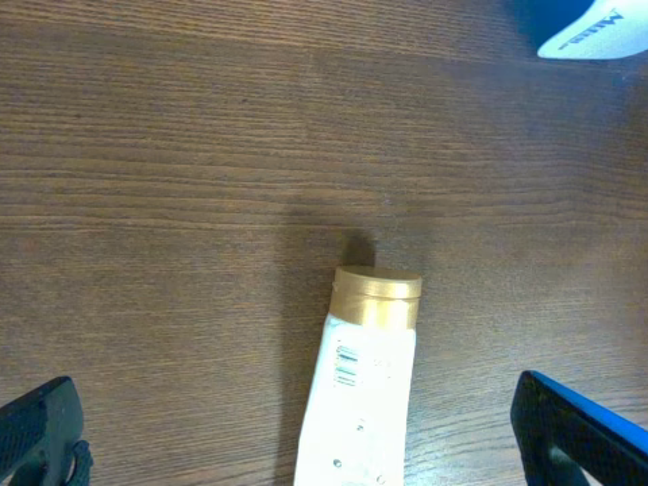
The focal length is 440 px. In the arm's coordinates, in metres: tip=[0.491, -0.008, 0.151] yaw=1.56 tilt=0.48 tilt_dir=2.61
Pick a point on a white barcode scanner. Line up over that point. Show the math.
White barcode scanner: pixel (620, 27)
Spot straight below the gripper: (228, 290)
Error right in the image ≈ 0.223 m
Error up in the image ≈ 0.154 m
Image right, in the arm's axes = (cos(yaw), sin(yaw)) = (cos(1.56), sin(1.56)) = (0.011, 1.000)
Image up, in the arm's axes = (-sin(yaw), cos(yaw)) = (-1.000, 0.011)
Move = error right × image right + error up × image up = 0.223 × (0.011, 1.000) + 0.154 × (-1.000, 0.011) = (-0.152, 0.225) m
New position = tip + move = (0.491, -0.008) + (-0.152, 0.225) = (0.339, 0.217) m
Distance to move = √((-0.152)² + 0.225²) = 0.272 m
Already lined up (within 0.02 m)? 0.272 ≥ 0.02, so no
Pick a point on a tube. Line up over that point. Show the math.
Tube: pixel (354, 427)
Spot straight below the gripper: (228, 290)
Error right in the image ≈ 0.064 m
Error up in the image ≈ -0.072 m
Image right, in the arm's axes = (cos(yaw), sin(yaw)) = (cos(1.56), sin(1.56)) = (0.011, 1.000)
Image up, in the arm's axes = (-sin(yaw), cos(yaw)) = (-1.000, 0.011)
Move = error right × image right + error up × image up = 0.064 × (0.011, 1.000) + (-0.072) × (-1.000, 0.011) = (0.073, 0.063) m
New position = tip + move = (0.491, -0.008) + (0.073, 0.063) = (0.564, 0.055) m
Distance to move = √(0.073² + 0.063²) = 0.096 m
Already lined up (within 0.02 m)? 0.096 ≥ 0.02, so no
